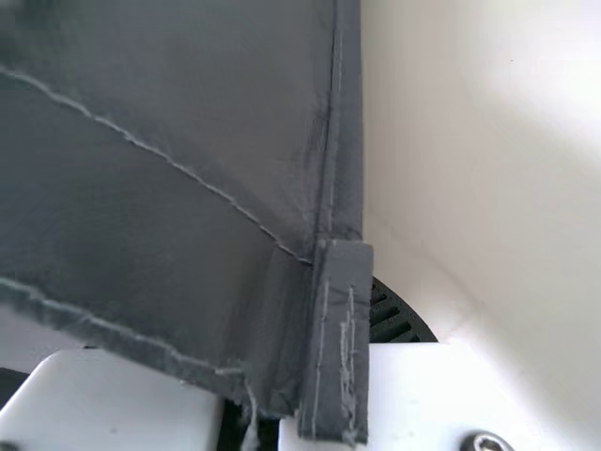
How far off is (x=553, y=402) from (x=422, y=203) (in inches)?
3.25

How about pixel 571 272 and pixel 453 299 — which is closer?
pixel 571 272

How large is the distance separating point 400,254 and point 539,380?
65 millimetres

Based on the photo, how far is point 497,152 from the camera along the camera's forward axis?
145mm

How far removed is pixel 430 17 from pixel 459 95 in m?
0.06

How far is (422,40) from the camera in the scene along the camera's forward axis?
18.9 cm

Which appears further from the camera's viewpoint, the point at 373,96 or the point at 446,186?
the point at 373,96

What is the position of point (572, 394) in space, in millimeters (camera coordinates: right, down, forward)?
(79, 49, 107)

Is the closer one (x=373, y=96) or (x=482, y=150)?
(x=482, y=150)

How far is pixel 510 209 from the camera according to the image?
13.5 cm

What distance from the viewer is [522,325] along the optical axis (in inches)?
4.73

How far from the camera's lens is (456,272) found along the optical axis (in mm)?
139

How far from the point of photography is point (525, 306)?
121 millimetres

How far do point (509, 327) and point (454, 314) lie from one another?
0.73 inches

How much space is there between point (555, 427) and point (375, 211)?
3.98 inches

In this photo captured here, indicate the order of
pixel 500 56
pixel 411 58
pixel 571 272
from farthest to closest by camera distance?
pixel 411 58 > pixel 500 56 > pixel 571 272

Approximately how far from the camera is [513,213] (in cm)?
13.3

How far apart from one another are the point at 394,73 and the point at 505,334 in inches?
5.40

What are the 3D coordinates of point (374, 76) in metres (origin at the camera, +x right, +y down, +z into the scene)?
(0.040, -0.082, 0.203)

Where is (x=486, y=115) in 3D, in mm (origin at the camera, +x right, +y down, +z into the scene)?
(77, -46, 153)

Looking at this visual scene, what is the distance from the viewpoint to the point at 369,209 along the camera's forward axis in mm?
175

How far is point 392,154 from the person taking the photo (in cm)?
17.7

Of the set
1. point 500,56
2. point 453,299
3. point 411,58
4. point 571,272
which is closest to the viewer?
point 571,272
